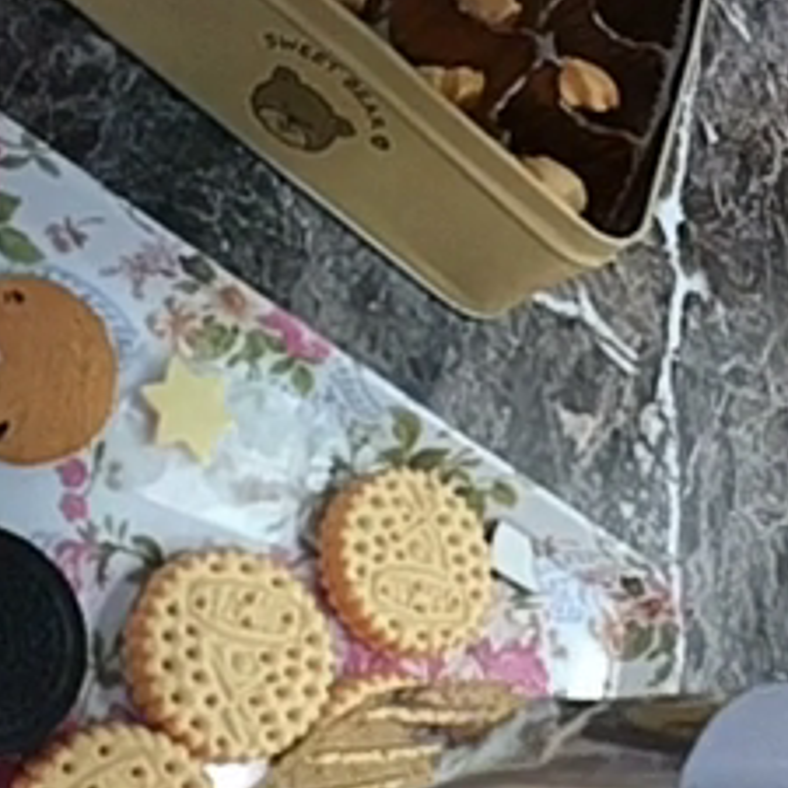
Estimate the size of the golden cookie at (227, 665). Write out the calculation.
Actual span ≈ 4.6 cm
Edge pixels: (227, 551), (227, 761)
Span in pixels = 761 − 551 = 210 px
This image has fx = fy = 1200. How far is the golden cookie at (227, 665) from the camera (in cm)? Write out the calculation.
Depth = focal length × actual span ÷ span in pixels = 1200 × 4.6 ÷ 210 = 26.3 cm
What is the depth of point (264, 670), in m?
0.25
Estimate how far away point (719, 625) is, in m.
0.37
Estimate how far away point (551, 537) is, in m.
0.33
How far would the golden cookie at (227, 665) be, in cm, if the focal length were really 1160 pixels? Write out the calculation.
Depth = focal length × actual span ÷ span in pixels = 1160 × 4.6 ÷ 210 = 25.4 cm
